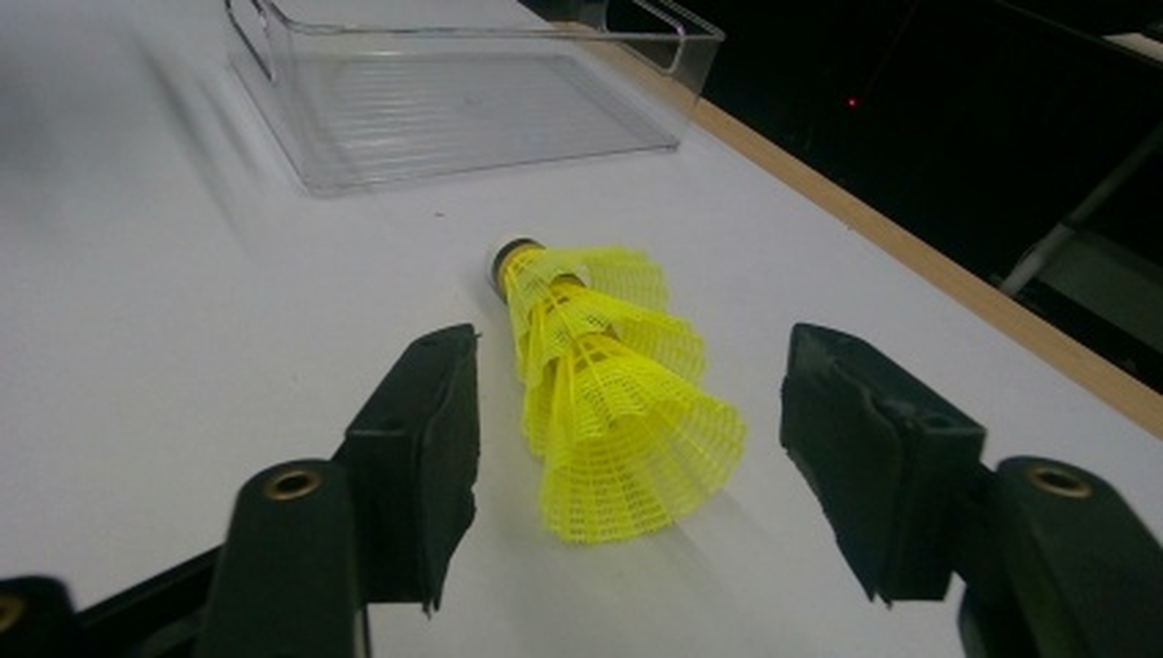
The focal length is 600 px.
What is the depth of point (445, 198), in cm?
30.8
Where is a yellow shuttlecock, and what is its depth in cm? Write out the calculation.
Pixel: (651, 481)
Edges: (596, 251), (655, 527)
Size in pixels = √((655 - 596)² + (527 - 251)²) = 282 px
Physical size ≈ 9.8 cm
Depth = focal length · physical size / size in pixels = 600 · 9.8 / 282 = 20.9 cm
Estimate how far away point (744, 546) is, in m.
0.20
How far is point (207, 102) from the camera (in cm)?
32.0
